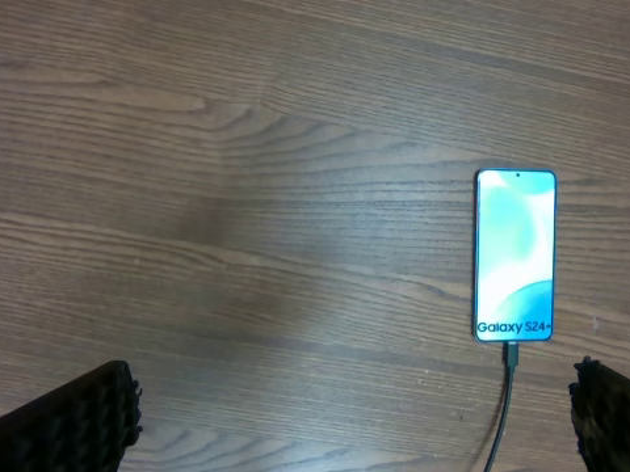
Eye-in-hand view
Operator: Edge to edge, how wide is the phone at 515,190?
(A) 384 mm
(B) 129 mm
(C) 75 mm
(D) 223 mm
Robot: C
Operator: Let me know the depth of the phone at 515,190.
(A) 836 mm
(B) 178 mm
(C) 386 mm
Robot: C
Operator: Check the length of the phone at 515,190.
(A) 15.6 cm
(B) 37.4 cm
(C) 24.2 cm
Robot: A
